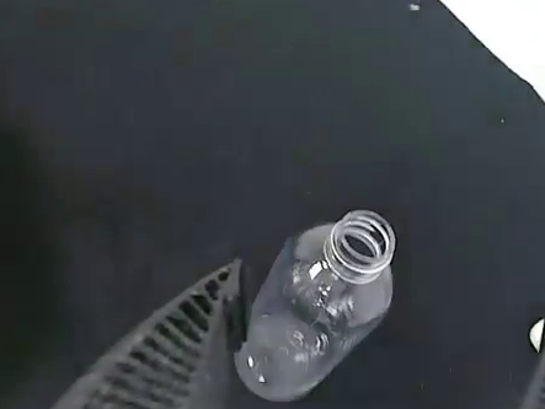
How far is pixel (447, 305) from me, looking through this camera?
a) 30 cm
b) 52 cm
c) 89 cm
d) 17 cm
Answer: a)
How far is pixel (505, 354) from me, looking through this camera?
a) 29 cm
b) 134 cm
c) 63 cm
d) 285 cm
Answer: a)
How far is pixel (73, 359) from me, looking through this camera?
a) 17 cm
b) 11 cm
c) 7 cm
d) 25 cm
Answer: d)
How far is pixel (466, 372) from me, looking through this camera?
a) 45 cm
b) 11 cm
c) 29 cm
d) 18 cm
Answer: c)
